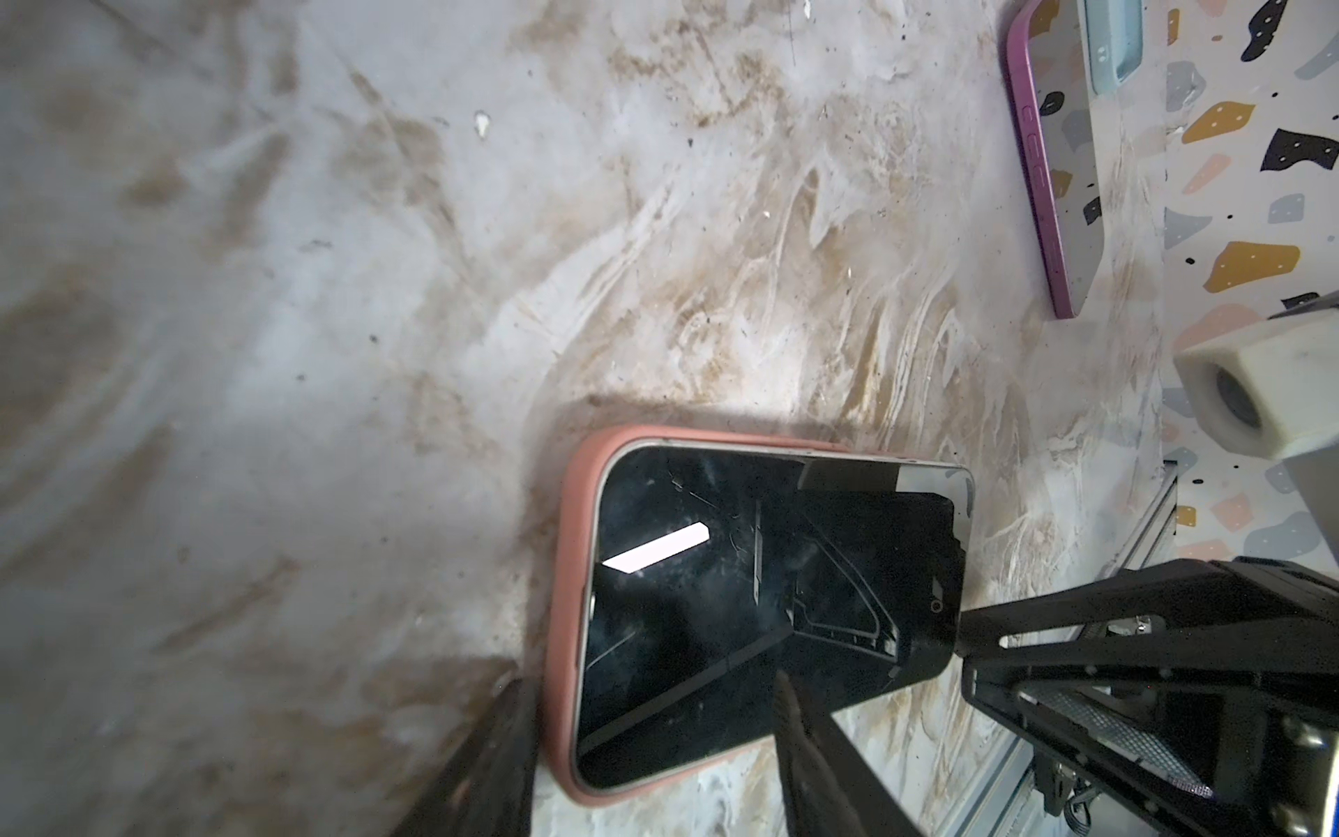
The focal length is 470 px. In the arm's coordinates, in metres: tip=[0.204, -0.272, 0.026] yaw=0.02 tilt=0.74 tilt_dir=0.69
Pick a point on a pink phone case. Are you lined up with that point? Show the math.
Pink phone case: pixel (602, 448)
Spot straight below the gripper: (639, 698)
Offset right in the image ≈ -0.008 m
Offset up in the image ≈ 0.049 m
Image right, in the arm's axes = (cos(yaw), sin(yaw)) = (cos(0.02), sin(0.02)) = (1.000, 0.020)
Image up, in the arm's axes = (-sin(yaw), cos(yaw)) = (-0.020, 1.000)
Move = offset right * image right + offset up * image up = -0.008 * (1.000, 0.020) + 0.049 * (-0.020, 1.000) = (-0.009, 0.049) m
Target = tip + move = (0.204, -0.272) + (-0.009, 0.049) = (0.195, -0.223) m
Length of the move = sqrt((-0.009)^2 + 0.049^2) = 0.050 m
Lined up (within 0.02 m)? 0.050 >= 0.02, so no
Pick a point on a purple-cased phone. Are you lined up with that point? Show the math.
Purple-cased phone: pixel (1048, 68)
Spot straight below the gripper: (639, 698)
Offset right in the image ≈ 0.219 m
Offset up in the image ≈ 0.204 m
Image right, in the arm's axes = (cos(yaw), sin(yaw)) = (cos(0.02), sin(0.02)) = (1.000, 0.020)
Image up, in the arm's axes = (-sin(yaw), cos(yaw)) = (-0.020, 1.000)
Move = offset right * image right + offset up * image up = 0.219 * (1.000, 0.020) + 0.204 * (-0.020, 1.000) = (0.215, 0.208) m
Target = tip + move = (0.204, -0.272) + (0.215, 0.208) = (0.419, -0.064) m
Length of the move = sqrt(0.215^2 + 0.208^2) = 0.299 m
Lined up (within 0.02 m)? 0.299 >= 0.02, so no
